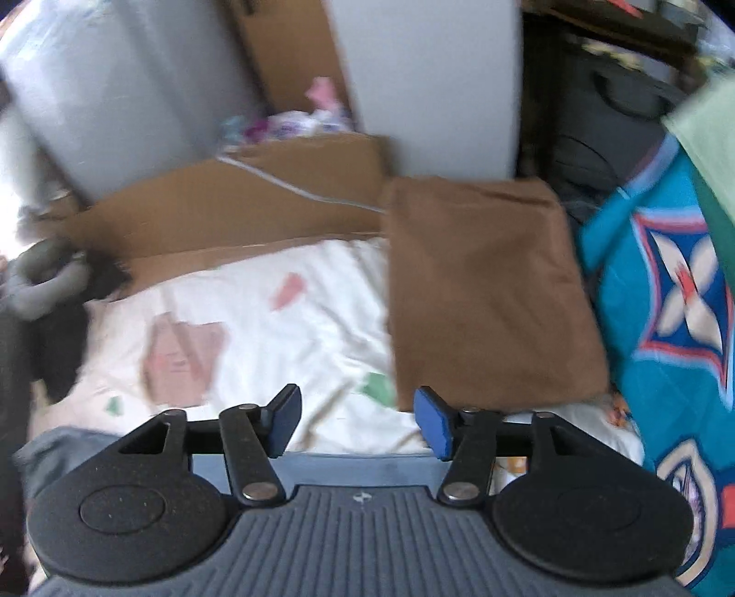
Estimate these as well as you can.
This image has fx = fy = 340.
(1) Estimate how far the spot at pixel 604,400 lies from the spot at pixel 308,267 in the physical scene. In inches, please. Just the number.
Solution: 21.4
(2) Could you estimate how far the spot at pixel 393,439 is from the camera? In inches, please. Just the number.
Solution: 17.0
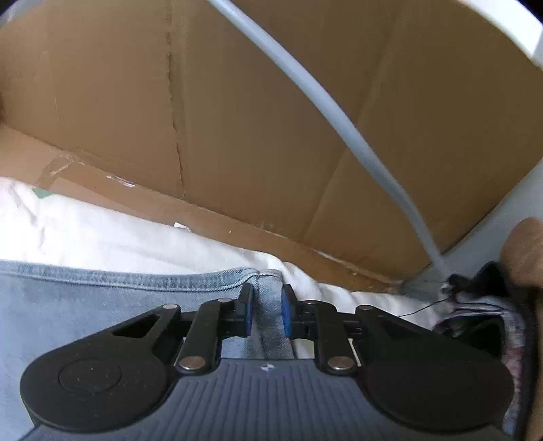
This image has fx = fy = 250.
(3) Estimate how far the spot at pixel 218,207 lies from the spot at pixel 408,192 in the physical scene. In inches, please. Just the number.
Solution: 6.2
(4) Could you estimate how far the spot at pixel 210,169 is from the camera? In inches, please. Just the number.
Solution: 7.7
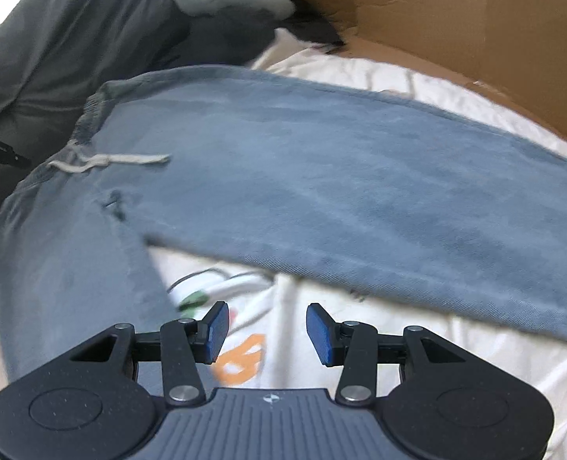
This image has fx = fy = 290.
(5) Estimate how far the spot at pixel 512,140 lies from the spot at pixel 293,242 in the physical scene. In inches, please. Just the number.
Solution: 11.1
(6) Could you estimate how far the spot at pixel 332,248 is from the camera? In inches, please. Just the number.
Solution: 8.7
